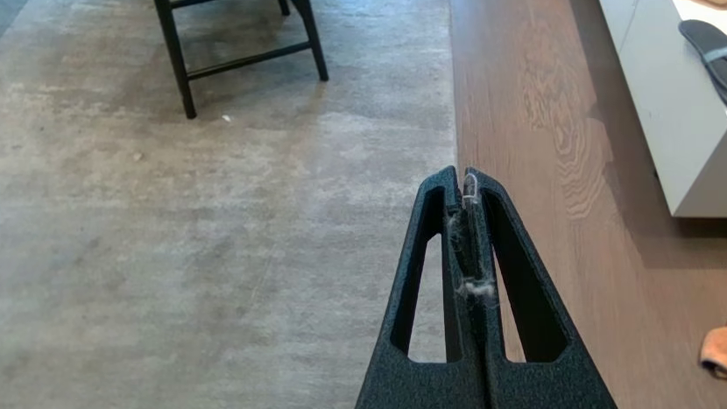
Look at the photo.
the spot at pixel [572, 293] depth	1.25 m.
measured depth of the spot at pixel [584, 226]	1.36 m.
camera depth of the spot at pixel [670, 364]	1.14 m.
depth reading for the spot at pixel [617, 228]	1.36 m.
